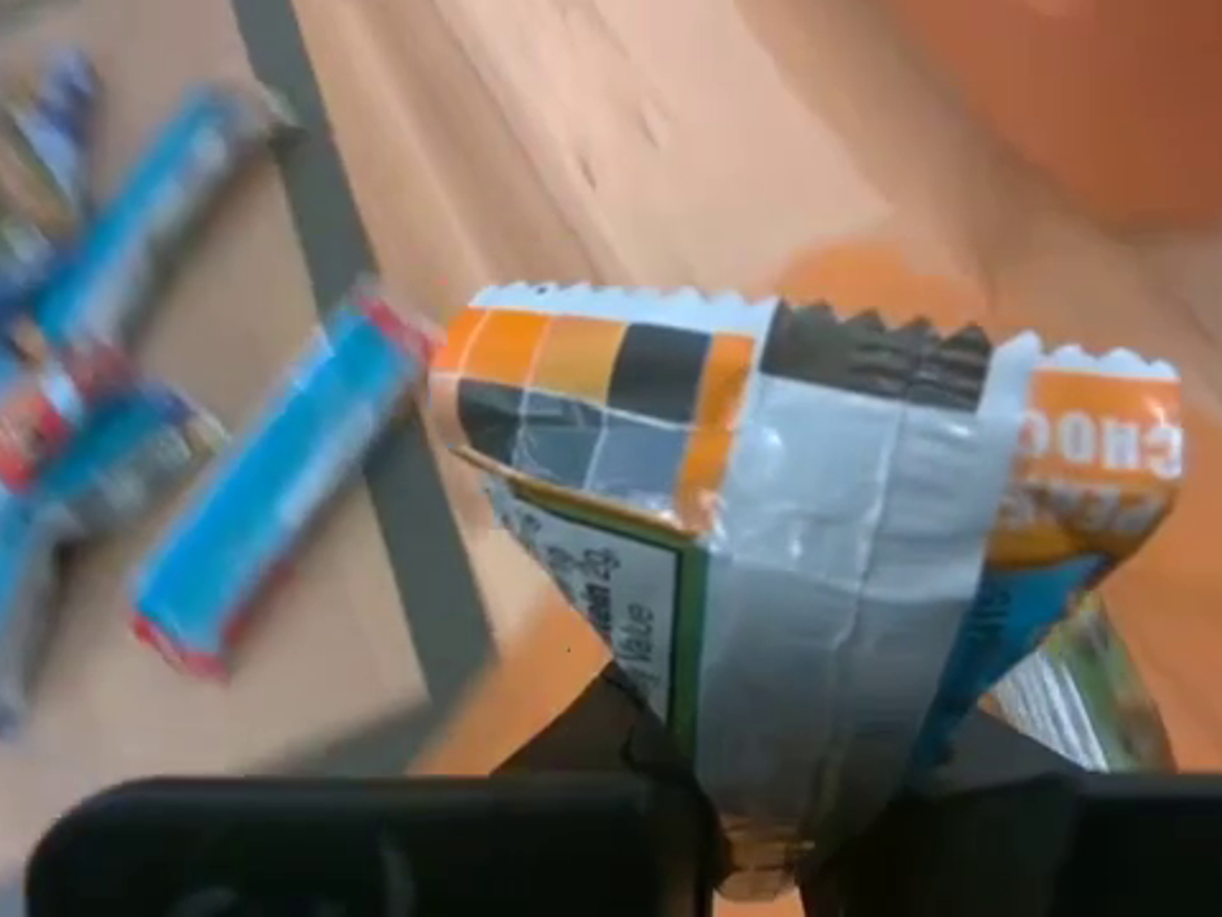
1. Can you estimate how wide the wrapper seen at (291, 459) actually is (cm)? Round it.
About 3 cm
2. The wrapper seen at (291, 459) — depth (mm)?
About 259 mm
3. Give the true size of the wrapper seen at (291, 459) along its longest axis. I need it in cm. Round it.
About 13 cm
